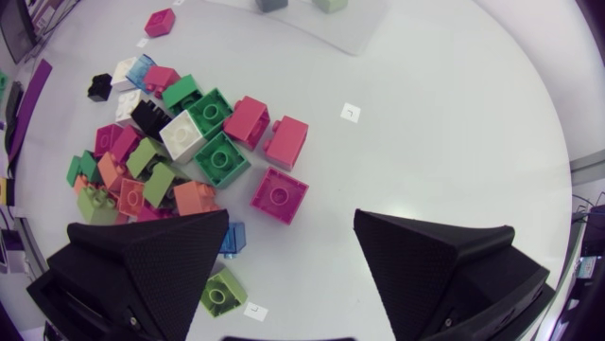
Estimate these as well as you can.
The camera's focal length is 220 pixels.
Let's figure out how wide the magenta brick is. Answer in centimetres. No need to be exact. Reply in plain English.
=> The span of the magenta brick from edge to edge is 3 cm.
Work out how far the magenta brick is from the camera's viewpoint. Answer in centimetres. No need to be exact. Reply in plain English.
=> From the lens, the magenta brick is about 15 cm away.
